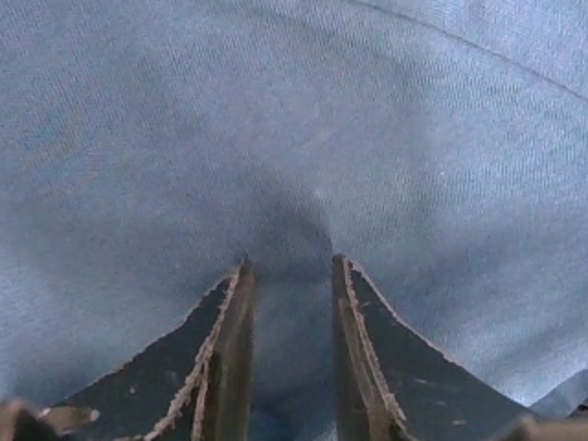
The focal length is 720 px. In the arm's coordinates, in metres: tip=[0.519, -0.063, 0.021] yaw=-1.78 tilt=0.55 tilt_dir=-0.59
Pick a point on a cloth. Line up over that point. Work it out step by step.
Cloth: pixel (76, 26)
Spot straight below the gripper: (288, 273)
Error right in the image ≈ -0.037 m
Error up in the image ≈ 0.053 m
Image right, in the arm's axes = (cos(yaw), sin(yaw)) = (cos(-1.78), sin(-1.78)) = (-0.208, -0.978)
Image up, in the arm's axes = (-sin(yaw), cos(yaw)) = (0.978, -0.208)
Move = error right × image right + error up × image up = -0.037 × (-0.208, -0.978) + 0.053 × (0.978, -0.208) = (0.060, 0.025) m
New position = tip + move = (0.519, -0.063) + (0.060, 0.025) = (0.579, -0.038) m
Length of the move = √(0.060² + 0.025²) = 0.065 m
Lined up to begin with (within 0.02 m)? 0.065 ≥ 0.02, so no
